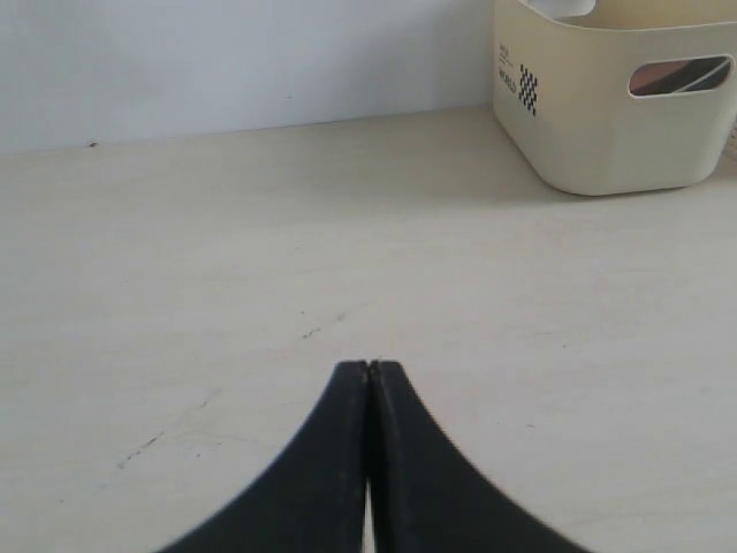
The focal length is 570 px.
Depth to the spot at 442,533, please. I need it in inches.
2.4 in
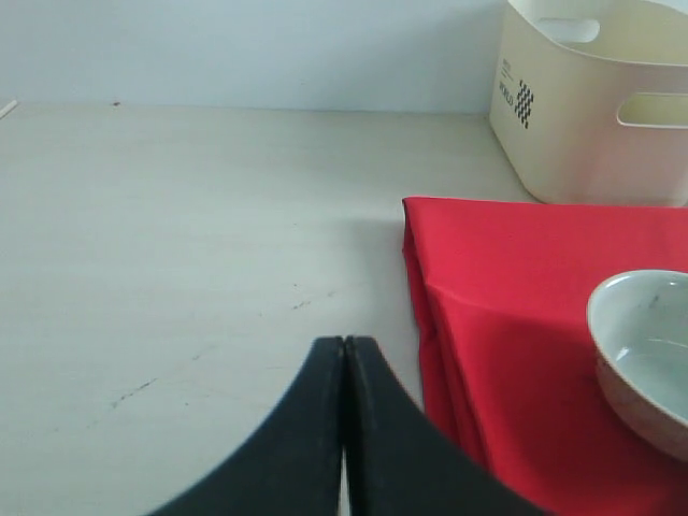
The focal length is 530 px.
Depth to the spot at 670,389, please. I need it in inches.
11.6 in
